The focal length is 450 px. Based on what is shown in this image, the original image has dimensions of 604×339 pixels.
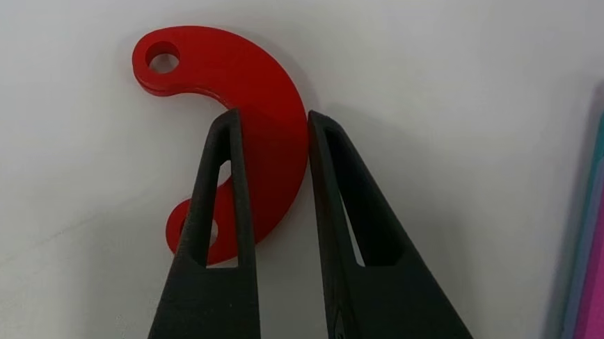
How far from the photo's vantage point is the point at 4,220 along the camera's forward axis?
0.394ft

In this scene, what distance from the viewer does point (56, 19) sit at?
13.3cm

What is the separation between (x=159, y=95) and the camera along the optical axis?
0.425ft

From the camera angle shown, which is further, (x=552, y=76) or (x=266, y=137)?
(x=552, y=76)

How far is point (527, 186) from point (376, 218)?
0.199 ft

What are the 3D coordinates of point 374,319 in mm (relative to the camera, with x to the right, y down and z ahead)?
(11, 23, 73)

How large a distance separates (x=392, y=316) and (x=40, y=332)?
0.097 meters

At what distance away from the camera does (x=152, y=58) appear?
13.0 centimetres

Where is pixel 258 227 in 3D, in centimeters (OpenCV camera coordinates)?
(-1.2, 1.5, 11.8)

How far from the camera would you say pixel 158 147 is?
0.127 metres

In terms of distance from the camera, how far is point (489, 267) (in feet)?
0.422

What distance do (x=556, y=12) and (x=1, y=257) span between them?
180 millimetres

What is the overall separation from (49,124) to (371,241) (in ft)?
0.324

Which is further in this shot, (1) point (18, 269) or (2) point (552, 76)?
(2) point (552, 76)

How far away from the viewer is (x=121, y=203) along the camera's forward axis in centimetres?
12.4

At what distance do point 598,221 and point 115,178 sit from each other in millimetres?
129

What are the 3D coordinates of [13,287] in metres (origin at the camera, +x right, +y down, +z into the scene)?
(-0.080, 0.033, 0.117)

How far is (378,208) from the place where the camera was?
0.095 metres

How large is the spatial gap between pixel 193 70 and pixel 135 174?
34 mm

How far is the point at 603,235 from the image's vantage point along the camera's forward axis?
0.121 meters
